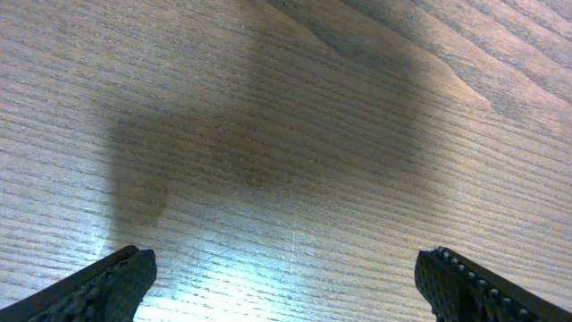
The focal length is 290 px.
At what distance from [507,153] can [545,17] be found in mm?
69

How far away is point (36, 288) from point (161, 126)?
77 millimetres

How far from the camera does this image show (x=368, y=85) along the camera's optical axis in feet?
0.42

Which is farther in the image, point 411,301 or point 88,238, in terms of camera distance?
point 411,301

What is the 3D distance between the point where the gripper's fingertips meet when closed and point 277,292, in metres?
0.04

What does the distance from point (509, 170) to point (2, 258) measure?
0.22m

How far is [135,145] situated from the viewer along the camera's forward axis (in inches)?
4.38

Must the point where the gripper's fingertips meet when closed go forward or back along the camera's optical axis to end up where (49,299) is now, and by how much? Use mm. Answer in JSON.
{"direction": "back", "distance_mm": 34}

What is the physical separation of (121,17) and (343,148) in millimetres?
100

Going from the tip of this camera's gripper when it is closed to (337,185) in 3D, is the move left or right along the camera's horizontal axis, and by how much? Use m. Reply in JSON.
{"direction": "right", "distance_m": 0.023}

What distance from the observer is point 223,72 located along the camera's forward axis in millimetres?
115

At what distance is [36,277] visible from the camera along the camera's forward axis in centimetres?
10.9

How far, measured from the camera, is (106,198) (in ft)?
0.36

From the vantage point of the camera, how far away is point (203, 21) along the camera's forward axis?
11.2 cm

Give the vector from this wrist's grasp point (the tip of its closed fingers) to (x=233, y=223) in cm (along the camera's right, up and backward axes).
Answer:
(-2.2, 0.8, -2.6)

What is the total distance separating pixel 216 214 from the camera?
12.0 cm

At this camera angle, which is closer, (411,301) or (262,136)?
(262,136)

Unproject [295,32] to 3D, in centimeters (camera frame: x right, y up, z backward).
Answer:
(0.3, 5.3, -11.9)

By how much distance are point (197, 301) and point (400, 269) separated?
95 millimetres

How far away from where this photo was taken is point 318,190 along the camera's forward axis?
0.13m

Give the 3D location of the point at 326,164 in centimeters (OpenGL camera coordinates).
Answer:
(1.7, -0.1, -12.7)

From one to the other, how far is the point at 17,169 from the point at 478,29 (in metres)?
0.20

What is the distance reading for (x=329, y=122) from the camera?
12.6cm

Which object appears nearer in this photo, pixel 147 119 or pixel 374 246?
pixel 147 119

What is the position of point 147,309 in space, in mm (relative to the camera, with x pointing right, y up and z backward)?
(-58, -61, -118)
